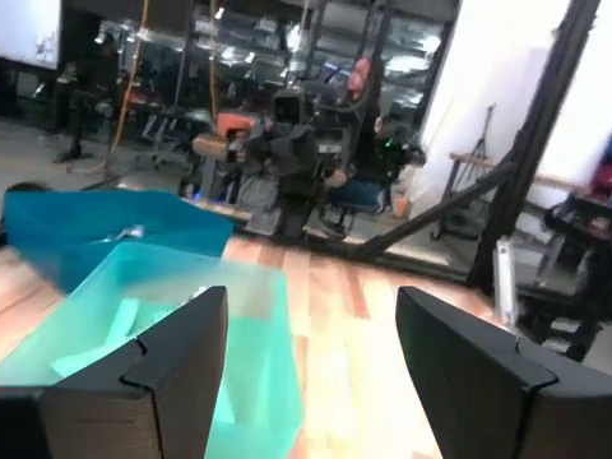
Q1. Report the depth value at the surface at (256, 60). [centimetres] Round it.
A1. In this image, the depth of the surface at (256, 60) is roughly 432 cm.

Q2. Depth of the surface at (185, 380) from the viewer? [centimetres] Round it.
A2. From the lens, the surface at (185, 380) is about 7 cm away.

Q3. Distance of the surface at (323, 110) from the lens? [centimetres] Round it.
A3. Along the camera's viewing axis, the surface at (323, 110) is 65 cm out.

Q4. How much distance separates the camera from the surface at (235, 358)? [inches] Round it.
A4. The camera is separated from the surface at (235, 358) by 16 in.

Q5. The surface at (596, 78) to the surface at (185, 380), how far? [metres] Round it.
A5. The surface at (185, 380) lies at a distance from the surface at (596, 78) of about 4.54 m.

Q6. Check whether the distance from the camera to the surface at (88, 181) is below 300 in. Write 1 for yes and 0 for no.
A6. 1

